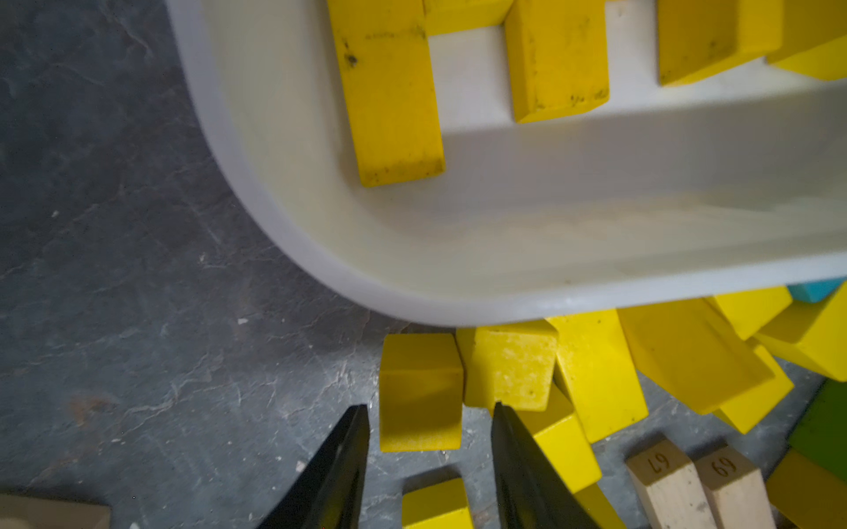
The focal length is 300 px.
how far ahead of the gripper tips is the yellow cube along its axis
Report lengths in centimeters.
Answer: 0.8cm
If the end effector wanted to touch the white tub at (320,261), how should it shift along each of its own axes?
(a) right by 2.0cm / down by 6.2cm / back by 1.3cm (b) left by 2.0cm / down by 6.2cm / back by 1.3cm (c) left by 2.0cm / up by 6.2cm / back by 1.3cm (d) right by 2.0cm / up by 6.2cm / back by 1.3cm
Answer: c
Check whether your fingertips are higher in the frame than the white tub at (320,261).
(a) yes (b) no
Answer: b
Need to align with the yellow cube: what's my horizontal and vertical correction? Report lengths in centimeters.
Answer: left by 0.2cm / up by 0.3cm
